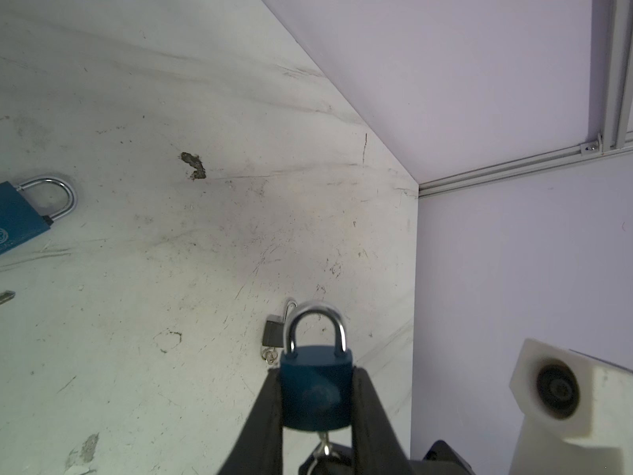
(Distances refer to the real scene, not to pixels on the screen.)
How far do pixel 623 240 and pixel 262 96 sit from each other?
69.9cm

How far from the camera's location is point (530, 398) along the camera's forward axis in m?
0.121

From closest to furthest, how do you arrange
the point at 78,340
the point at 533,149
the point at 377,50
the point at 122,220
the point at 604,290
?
the point at 78,340
the point at 122,220
the point at 377,50
the point at 604,290
the point at 533,149

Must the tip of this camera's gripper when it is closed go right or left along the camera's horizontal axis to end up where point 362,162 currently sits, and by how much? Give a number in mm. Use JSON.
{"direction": "right", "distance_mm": 94}

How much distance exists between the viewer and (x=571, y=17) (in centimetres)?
36.9

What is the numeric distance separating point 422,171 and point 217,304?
64.8 cm

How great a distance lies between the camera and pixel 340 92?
0.544 metres

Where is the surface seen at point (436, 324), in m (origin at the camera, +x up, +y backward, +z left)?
(-0.208, -0.686, -0.310)

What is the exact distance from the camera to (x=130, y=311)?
240 millimetres

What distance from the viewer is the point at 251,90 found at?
0.360 meters

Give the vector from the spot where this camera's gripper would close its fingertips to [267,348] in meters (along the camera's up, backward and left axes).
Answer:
(-0.081, -0.244, 0.062)

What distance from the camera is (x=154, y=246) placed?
0.258 meters

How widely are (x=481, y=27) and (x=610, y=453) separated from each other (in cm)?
50.0

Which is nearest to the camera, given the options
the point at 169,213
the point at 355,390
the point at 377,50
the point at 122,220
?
the point at 355,390

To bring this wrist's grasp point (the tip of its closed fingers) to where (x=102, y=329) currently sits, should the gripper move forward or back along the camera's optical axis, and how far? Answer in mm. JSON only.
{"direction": "forward", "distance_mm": 130}

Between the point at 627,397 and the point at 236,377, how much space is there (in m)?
0.307

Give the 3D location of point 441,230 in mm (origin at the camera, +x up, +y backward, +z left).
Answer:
(20, -740, -349)

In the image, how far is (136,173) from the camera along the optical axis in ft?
0.829

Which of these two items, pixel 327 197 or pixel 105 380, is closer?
pixel 105 380

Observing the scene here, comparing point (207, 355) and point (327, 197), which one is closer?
point (207, 355)

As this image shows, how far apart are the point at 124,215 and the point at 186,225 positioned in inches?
2.11

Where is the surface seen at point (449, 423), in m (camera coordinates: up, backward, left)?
(-0.397, -0.613, -0.304)

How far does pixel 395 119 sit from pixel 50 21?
0.547m

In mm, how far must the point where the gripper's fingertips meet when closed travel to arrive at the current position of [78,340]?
223

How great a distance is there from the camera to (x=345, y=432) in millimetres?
431

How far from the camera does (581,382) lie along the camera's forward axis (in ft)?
0.341

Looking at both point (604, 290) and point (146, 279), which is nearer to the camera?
point (146, 279)
